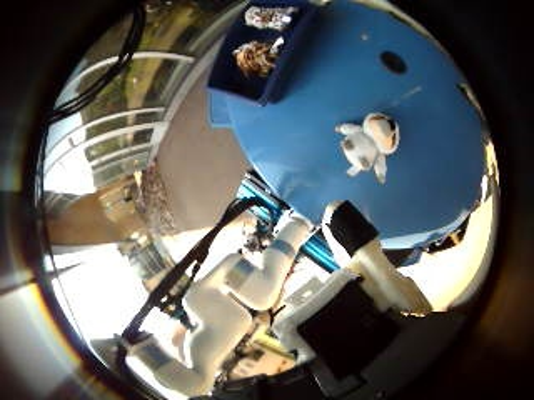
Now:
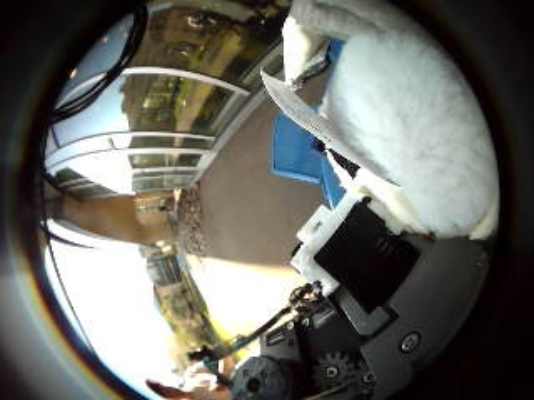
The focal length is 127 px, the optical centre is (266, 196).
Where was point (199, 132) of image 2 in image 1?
[150, 105]
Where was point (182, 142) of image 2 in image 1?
[135, 119]
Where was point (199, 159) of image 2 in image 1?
[152, 132]
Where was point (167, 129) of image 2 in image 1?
[119, 110]
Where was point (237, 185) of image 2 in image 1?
[191, 151]
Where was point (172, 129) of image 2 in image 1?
[124, 108]
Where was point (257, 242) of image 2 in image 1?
[218, 203]
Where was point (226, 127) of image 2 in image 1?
[174, 95]
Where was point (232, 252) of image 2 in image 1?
[200, 219]
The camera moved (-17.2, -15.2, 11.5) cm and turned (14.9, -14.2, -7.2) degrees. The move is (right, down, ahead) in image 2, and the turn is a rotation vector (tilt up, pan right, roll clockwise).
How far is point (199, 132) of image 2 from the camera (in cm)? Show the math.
Same point in image 1: (150, 105)
Lens distortion: too large to triangulate
Depth ≈ 195.2 cm
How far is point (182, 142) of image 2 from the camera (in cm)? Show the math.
Same point in image 1: (135, 119)
Lens distortion: too large to triangulate
Depth ≈ 213.8 cm
